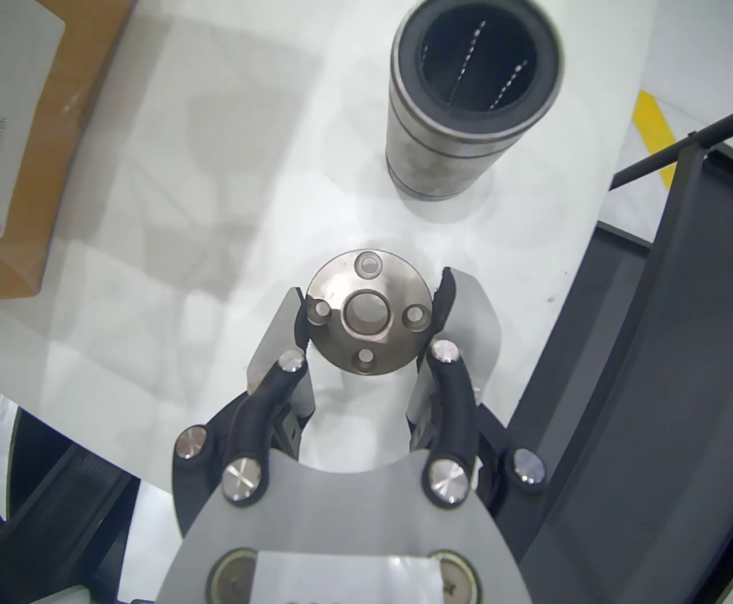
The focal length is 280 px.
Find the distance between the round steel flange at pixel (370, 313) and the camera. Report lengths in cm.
Roughly 11.3 centimetres.

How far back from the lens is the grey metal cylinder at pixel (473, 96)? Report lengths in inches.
Roughly 4.3 inches.

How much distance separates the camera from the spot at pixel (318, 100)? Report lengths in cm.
Roughly 14.5 centimetres.

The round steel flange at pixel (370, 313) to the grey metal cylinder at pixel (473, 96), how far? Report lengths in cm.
Roughly 10.1 centimetres.

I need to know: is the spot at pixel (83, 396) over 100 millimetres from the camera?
Yes.

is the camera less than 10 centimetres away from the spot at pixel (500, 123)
Yes.

